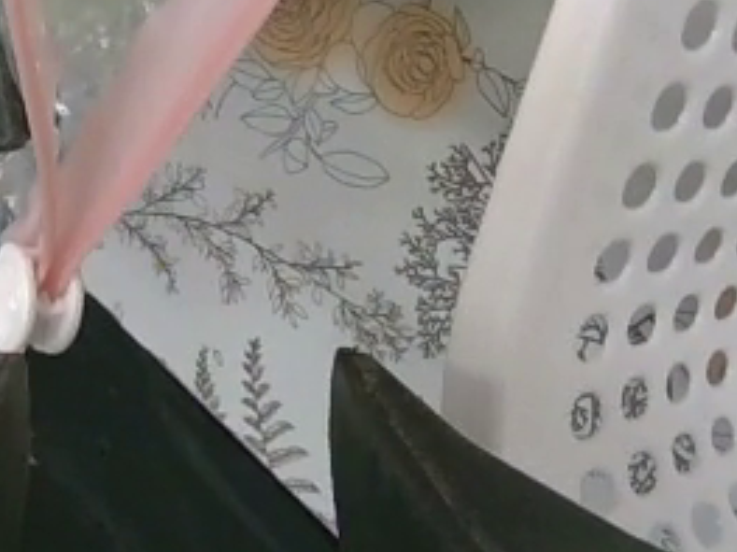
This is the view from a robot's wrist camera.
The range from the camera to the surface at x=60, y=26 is 14.3 cm.
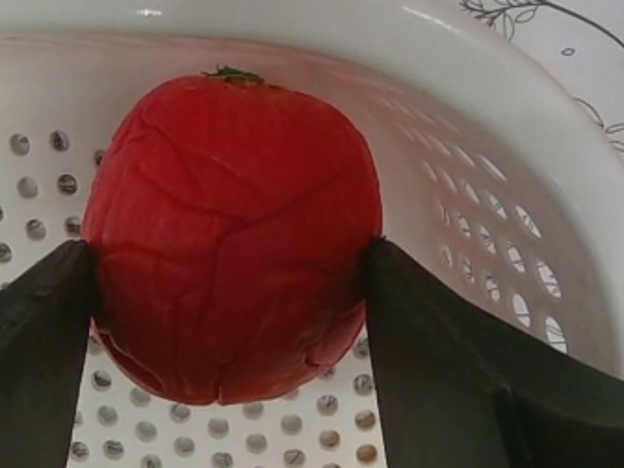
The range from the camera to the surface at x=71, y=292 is 12.1 cm.
